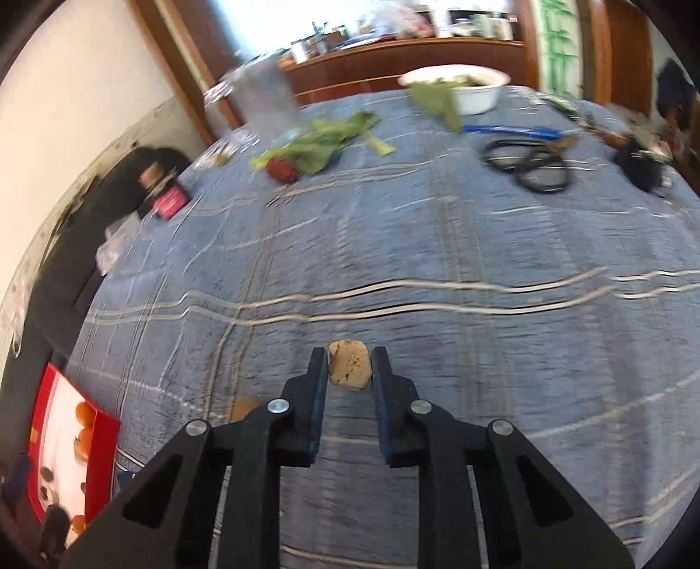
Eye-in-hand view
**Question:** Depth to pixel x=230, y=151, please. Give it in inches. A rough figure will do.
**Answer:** 17

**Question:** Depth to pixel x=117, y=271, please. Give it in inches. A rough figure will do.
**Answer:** 13

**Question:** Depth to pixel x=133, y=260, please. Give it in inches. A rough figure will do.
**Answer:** 13

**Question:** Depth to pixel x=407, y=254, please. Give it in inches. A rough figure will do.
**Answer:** 7

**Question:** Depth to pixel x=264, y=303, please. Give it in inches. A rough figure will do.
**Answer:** 8

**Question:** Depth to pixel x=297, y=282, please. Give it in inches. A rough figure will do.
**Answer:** 8

